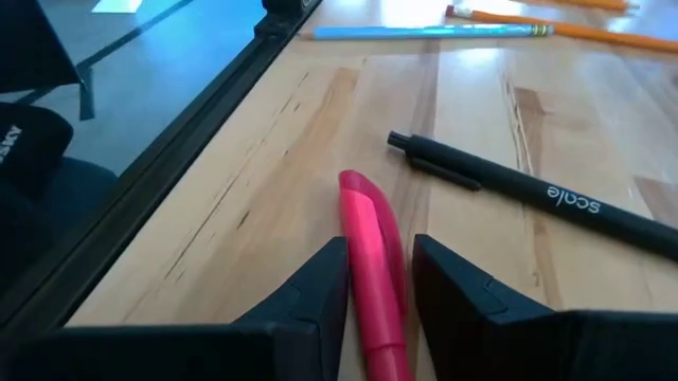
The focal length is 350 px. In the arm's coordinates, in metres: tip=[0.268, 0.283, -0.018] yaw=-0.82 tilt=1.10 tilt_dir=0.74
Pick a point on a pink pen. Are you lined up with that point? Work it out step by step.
Pink pen: pixel (373, 269)
Spot straight below the gripper: (378, 251)
Gap right in the picture ≈ -0.003 m
Gap up in the picture ≈ -0.011 m
Picture right, in the arm's axes = (cos(yaw), sin(yaw)) = (cos(-0.82), sin(-0.82)) = (0.682, -0.731)
Picture up, in the arm's axes = (-sin(yaw), cos(yaw)) = (0.731, 0.682)
Move = gap right × picture right + gap up × picture up = -0.003 × (0.682, -0.731) + (-0.011) × (0.731, 0.682) = (-0.010, -0.005) m
Goal = tip + move = (0.268, 0.283) + (-0.010, -0.005) = (0.258, 0.278) m
Length of the move = √((-0.010)² + (-0.005)²) = 0.011 m
Lined up (within 0.02 m)? 0.011 < 0.02, so yes
